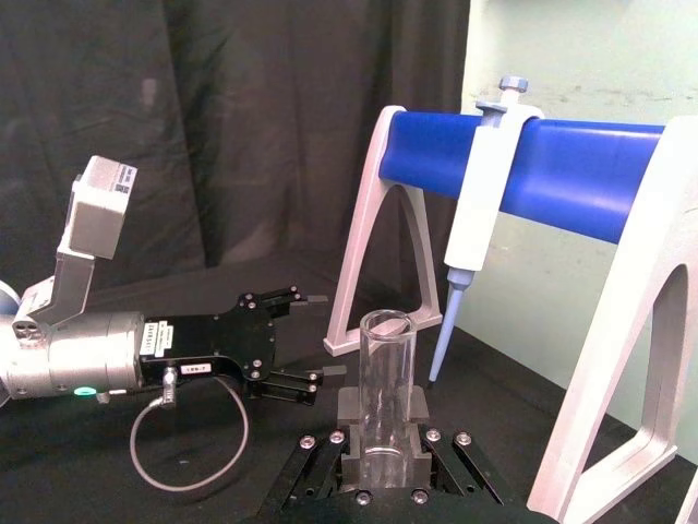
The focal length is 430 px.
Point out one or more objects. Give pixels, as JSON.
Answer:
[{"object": "test tube", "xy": [385, 376]}]

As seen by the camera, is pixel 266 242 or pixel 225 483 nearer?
pixel 225 483

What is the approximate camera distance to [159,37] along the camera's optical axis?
0.597 metres

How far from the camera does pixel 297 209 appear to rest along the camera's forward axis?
0.803 m

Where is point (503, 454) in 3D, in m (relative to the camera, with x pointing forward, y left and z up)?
(0.381, -0.139, -0.171)

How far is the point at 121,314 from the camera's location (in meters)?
0.312

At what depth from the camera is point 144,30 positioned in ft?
1.915

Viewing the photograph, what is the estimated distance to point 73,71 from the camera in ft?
1.859

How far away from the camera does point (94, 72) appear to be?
57.6 cm

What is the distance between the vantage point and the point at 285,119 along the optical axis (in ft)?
2.392

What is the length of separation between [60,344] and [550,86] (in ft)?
2.401

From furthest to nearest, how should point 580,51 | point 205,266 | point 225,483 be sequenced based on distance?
point 205,266
point 580,51
point 225,483

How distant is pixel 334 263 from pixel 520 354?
426 millimetres

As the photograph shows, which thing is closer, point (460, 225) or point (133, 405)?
point (460, 225)

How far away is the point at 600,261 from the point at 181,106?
27.47 inches

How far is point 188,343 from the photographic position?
12.50 inches

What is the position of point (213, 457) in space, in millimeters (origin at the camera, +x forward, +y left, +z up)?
(364, 115, -166)

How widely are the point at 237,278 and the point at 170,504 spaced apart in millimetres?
425
